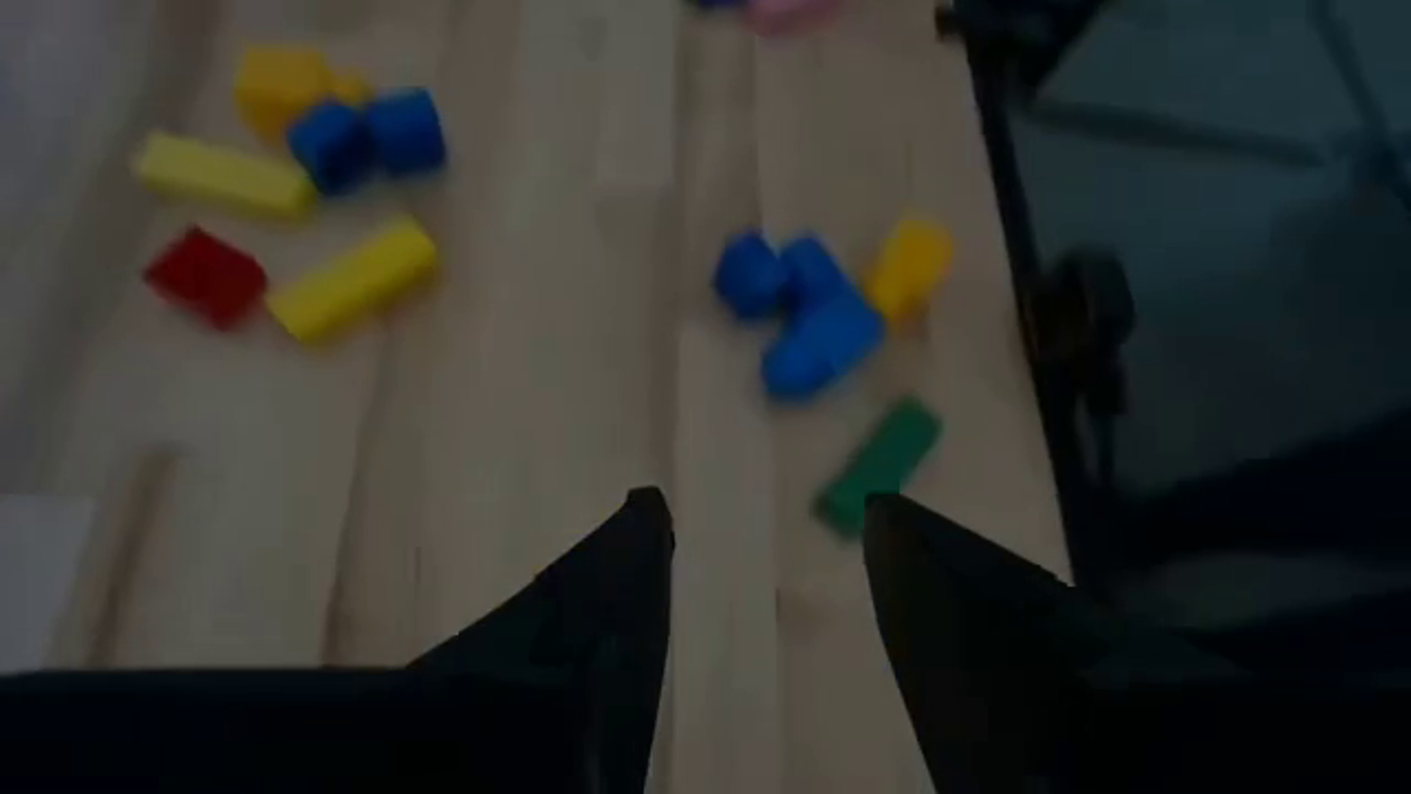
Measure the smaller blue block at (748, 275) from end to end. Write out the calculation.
Physical size ~ 3.9 cm
Endpoints: (726, 247), (775, 310)
Apparent size = sqrt((775 - 726)**2 + (310 - 247)**2) = 80 px
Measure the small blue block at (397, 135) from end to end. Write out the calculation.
Physical size ~ 3.2 cm
Endpoints: (374, 141), (440, 124)
Apparent size = sqrt((440 - 374)**2 + (141 - 124)**2) = 68 px
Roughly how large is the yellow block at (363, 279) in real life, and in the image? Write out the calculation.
Physical size ~ 7.3 cm
Endpoints: (284, 325), (429, 241)
Apparent size = sqrt((429 - 284)**2 + (325 - 241)**2) = 168 px
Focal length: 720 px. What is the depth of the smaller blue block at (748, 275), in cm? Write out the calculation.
Distance = focal length * physical size / apparent size = 720 * 3.9 / 80 = 35.1 cm
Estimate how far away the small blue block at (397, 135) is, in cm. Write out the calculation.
Distance = focal length * physical size / apparent size = 720 * 3.2 / 68 = 33.9 cm
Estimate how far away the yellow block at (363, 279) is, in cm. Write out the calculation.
Distance = focal length * physical size / apparent size = 720 * 7.3 / 168 = 31.3 cm
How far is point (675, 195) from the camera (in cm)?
39.3
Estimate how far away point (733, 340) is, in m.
0.365
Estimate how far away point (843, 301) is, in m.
0.348
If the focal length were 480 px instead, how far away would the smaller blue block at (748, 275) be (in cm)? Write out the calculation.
Distance = focal length * physical size / apparent size = 480 * 3.9 / 80 = 23.4 cm
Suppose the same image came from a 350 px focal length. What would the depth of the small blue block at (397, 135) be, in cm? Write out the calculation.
Distance = focal length * physical size / apparent size = 350 * 3.2 / 68 = 16.5 cm
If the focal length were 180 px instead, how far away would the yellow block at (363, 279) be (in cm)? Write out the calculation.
Distance = focal length * physical size / apparent size = 180 * 7.3 / 168 = 7.8 cm
